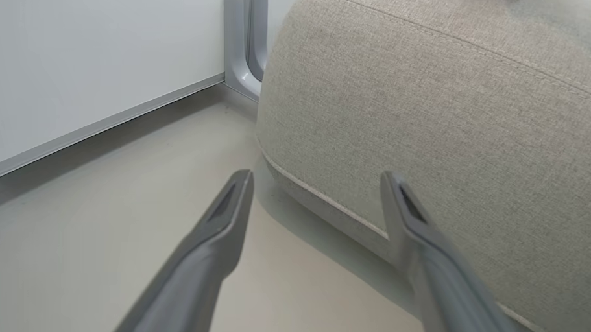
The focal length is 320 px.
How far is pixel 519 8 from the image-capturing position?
0.265 metres

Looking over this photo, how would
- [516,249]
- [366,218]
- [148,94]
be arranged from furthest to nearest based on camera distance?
[148,94] > [366,218] > [516,249]

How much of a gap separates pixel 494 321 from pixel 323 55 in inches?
11.07

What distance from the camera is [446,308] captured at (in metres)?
0.064

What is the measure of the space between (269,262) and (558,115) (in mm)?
361

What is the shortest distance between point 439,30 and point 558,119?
11.5 centimetres

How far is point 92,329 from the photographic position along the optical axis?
0.346 m

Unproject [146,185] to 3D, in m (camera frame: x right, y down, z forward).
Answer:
(-0.232, 0.030, 0.500)

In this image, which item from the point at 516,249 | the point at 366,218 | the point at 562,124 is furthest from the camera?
the point at 366,218

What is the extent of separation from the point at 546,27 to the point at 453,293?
0.294m

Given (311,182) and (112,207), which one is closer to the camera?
(311,182)

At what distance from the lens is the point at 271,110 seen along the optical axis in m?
0.375

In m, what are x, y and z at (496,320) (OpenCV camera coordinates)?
(0.039, 0.030, 0.059)

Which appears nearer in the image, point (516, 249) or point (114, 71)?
point (516, 249)

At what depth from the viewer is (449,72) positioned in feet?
0.826

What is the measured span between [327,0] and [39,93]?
368mm

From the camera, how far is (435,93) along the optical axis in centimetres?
25.7

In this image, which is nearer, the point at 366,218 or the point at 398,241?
the point at 398,241

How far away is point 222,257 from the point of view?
78mm

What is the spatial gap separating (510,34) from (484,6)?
3.9 centimetres

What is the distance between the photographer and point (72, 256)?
40.0cm

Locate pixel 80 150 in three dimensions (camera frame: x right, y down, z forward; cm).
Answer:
(-35.8, -2.7, 53.0)

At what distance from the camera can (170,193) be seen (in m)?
0.496
